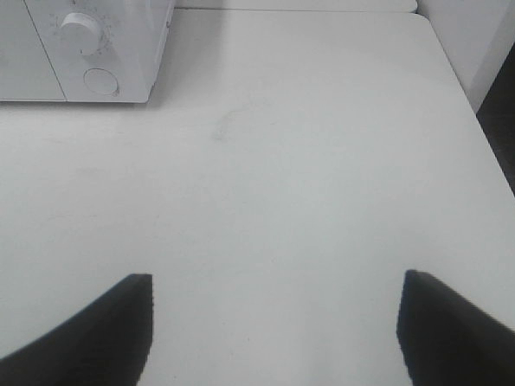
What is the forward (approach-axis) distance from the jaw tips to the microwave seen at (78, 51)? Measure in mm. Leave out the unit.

349

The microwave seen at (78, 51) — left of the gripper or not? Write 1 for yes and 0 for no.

1

